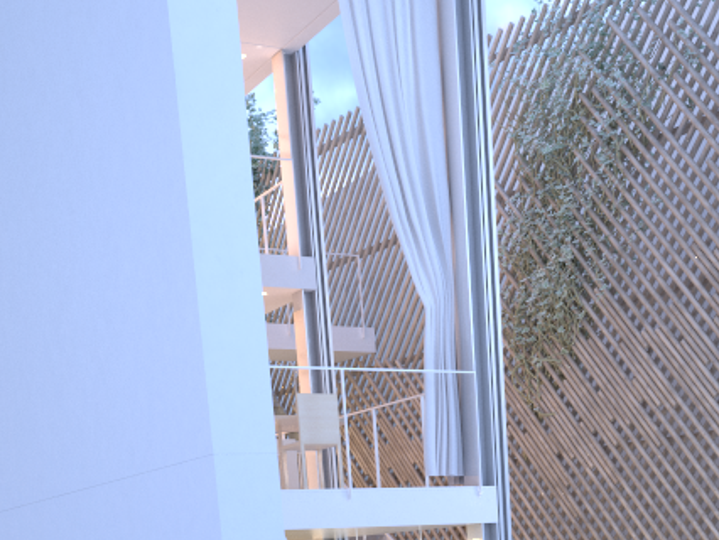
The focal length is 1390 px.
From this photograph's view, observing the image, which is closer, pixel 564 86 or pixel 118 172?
pixel 118 172

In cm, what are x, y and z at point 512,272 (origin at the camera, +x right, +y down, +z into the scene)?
(95, -1, 962)

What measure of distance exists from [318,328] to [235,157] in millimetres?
4192

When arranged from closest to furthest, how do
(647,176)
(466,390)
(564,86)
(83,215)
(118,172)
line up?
1. (118,172)
2. (83,215)
3. (466,390)
4. (647,176)
5. (564,86)

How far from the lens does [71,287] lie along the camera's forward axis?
17.7ft

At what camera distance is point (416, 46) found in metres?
7.04

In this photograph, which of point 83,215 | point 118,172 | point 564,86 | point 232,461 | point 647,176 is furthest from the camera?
point 564,86

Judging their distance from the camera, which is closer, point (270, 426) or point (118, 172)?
point (270, 426)

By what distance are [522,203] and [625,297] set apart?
1.15 meters

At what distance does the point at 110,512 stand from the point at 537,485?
4495 millimetres

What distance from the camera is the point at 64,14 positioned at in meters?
5.27

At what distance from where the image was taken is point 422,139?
703 cm

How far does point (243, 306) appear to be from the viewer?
430 centimetres

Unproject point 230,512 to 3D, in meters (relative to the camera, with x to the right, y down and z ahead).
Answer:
(-0.38, 0.63, 4.16)

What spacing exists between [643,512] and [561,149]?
7.13ft

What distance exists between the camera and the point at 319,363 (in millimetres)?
8514

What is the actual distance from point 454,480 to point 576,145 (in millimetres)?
2942

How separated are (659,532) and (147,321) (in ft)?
14.3

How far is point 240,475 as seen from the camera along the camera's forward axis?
4.19 m

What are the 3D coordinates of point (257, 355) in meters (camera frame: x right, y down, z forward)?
(-0.29, 0.23, 4.29)

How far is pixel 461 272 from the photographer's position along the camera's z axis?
6.89 meters

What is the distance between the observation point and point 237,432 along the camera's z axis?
13.8 feet

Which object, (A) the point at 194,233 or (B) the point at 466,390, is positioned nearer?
(A) the point at 194,233
